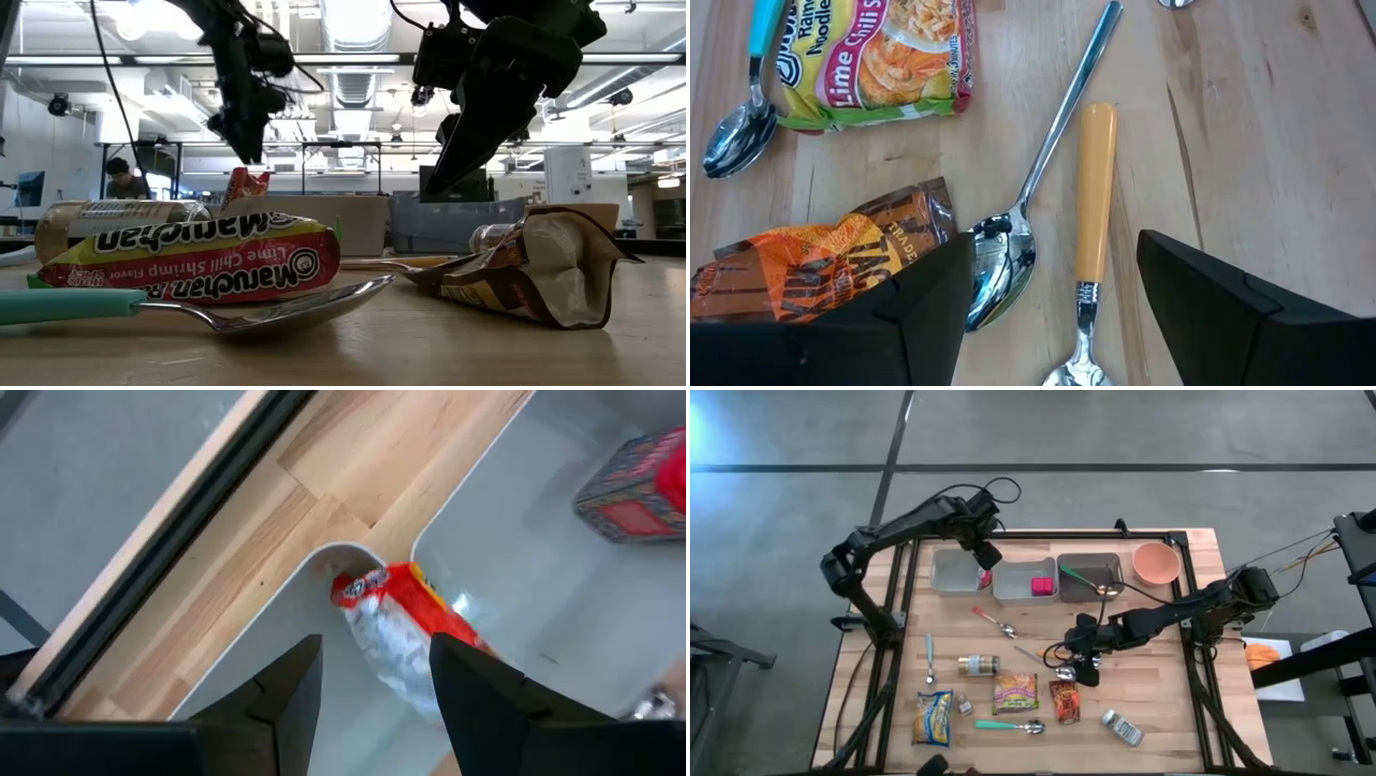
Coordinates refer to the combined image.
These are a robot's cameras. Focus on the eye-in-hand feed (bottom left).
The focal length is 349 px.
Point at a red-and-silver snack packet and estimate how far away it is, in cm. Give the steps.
Pixel: (399, 621)
Opposite edges: (372, 666), (445, 602)
Size in pixels = sqrt((445 - 372)**2 + (666 - 602)**2) = 97 px
Physical size ~ 4.0 cm
Depth = focal length * physical size / size in pixels = 349 * 4.0 / 97 = 14.4 cm
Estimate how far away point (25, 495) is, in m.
1.187
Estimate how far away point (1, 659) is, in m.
0.282
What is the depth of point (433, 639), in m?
0.103
